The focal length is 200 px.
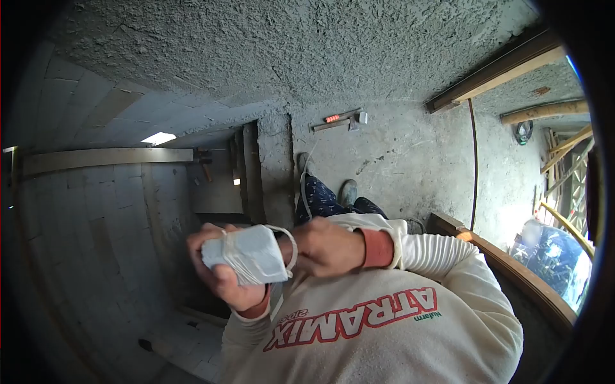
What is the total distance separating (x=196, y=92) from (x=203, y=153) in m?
1.664

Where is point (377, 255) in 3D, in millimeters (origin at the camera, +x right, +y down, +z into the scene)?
(110, 84, 260)

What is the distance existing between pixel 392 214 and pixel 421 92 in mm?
896

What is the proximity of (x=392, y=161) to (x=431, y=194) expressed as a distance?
407 mm

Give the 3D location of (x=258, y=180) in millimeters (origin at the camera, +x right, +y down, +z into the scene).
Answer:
(-345, -135, 1565)

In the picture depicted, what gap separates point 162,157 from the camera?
1.661 m

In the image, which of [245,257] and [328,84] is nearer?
[245,257]

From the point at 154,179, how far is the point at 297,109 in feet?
6.484

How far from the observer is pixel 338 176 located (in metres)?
1.381

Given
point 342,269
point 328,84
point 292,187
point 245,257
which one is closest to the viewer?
point 245,257

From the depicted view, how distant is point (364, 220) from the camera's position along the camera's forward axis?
0.484 metres

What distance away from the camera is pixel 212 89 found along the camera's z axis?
32.82 inches

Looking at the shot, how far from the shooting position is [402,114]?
3.973 ft

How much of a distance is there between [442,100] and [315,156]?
101.2cm

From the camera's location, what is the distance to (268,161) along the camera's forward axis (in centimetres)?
147.6

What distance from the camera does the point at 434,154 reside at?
3.975ft

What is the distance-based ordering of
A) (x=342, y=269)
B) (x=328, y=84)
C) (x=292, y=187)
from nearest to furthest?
1. (x=342, y=269)
2. (x=328, y=84)
3. (x=292, y=187)

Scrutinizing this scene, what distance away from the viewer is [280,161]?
145.2 cm

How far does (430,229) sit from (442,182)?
43.0cm

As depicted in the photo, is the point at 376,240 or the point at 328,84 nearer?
the point at 376,240

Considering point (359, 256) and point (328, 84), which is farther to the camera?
point (328, 84)

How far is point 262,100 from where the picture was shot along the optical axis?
1152 millimetres

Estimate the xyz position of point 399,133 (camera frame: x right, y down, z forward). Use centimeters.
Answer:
(71.1, -45.9, 123.8)
